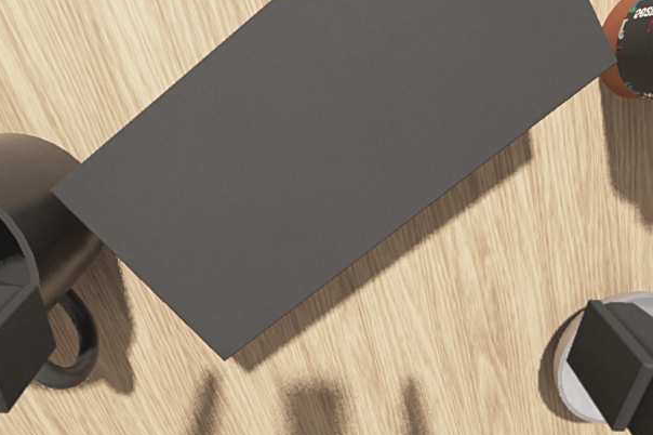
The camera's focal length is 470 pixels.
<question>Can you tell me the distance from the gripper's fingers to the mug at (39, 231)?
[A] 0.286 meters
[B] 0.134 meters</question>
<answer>B</answer>
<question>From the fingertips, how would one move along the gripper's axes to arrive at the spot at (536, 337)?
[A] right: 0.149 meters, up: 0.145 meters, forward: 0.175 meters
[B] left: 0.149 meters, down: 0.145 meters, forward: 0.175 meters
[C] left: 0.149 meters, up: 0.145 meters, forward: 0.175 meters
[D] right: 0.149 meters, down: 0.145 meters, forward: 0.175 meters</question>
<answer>D</answer>
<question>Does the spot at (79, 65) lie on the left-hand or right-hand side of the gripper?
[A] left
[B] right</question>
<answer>A</answer>
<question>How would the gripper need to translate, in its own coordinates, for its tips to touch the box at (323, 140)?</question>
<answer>Right: 0.003 meters, up: 0.006 meters, forward: 0.108 meters</answer>
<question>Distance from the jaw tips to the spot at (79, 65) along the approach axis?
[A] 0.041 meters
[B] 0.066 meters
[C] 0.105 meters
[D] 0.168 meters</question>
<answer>D</answer>
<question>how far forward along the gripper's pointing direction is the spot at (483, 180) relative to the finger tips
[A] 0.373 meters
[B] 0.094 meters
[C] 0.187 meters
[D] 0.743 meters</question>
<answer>C</answer>
